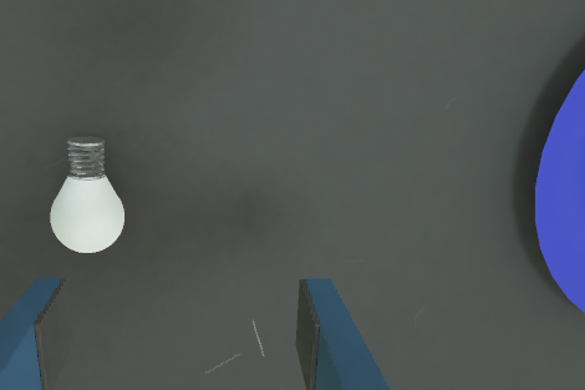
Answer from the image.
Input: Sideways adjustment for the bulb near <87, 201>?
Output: Left by 5.0 centimeters.
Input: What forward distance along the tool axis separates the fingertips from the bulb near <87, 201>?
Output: 9.3 centimeters.
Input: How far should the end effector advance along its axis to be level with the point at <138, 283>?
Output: 12.3 centimeters.
